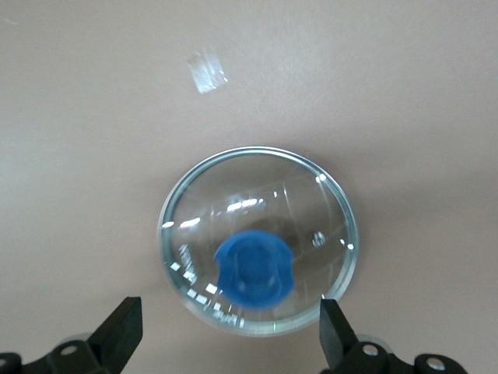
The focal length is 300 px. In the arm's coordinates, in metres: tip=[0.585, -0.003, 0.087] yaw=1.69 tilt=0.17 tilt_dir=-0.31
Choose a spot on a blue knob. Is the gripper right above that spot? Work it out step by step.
Blue knob: at (253, 269)
Spot straight below the gripper: (242, 259)
Offset right in the image: about 0.007 m
Offset up in the image: about -0.007 m
Image right, in the arm's axes = (cos(yaw), sin(yaw)) = (cos(1.69), sin(1.69)) = (-0.119, 0.993)
Image up, in the arm's axes = (-sin(yaw), cos(yaw)) = (-0.993, -0.119)
Move = offset right * image right + offset up * image up = 0.007 * (-0.119, 0.993) + (-0.007) * (-0.993, -0.119) = (0.006, 0.008) m
New position = tip + move = (0.585, -0.003) + (0.006, 0.008) = (0.591, 0.005) m
Length of the move = sqrt(0.006^2 + 0.008^2) = 0.010 m
Lined up (within 0.02 m)? 0.010 < 0.02, so yes
